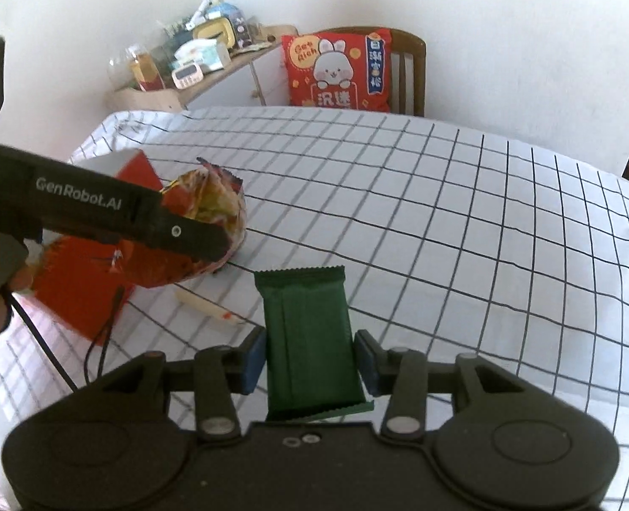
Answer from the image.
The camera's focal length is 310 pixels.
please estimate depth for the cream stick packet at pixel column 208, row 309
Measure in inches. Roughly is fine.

11 inches.

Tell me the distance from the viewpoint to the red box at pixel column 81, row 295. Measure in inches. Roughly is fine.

10 inches.

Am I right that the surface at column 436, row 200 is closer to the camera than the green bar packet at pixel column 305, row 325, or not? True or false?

False.

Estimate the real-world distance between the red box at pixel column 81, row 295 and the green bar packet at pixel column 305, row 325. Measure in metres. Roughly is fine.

0.26 metres.

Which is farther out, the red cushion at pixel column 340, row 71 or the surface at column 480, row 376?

The red cushion at pixel column 340, row 71.

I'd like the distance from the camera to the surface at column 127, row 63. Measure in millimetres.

638 millimetres.

